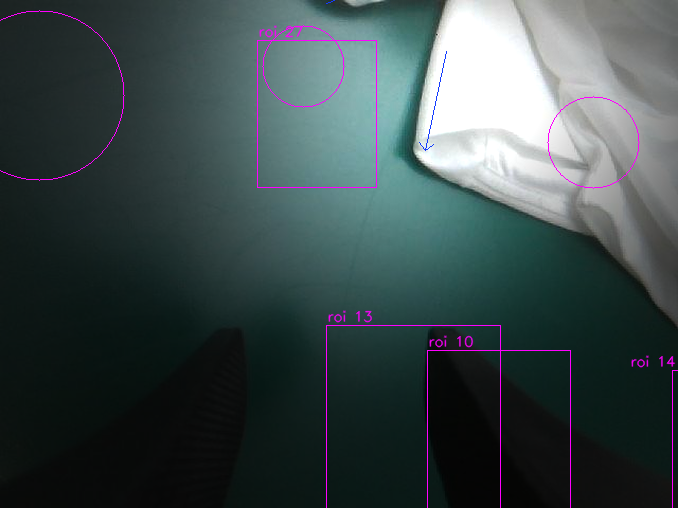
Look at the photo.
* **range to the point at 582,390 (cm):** 22.2
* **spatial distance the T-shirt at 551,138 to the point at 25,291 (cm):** 20.4
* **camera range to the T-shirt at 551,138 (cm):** 22.4
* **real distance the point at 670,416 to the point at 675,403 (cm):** 0.6
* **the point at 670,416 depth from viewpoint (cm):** 23.6
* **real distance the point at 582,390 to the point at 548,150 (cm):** 10.3
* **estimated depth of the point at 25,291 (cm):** 15.9
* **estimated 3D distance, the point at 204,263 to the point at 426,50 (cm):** 12.1
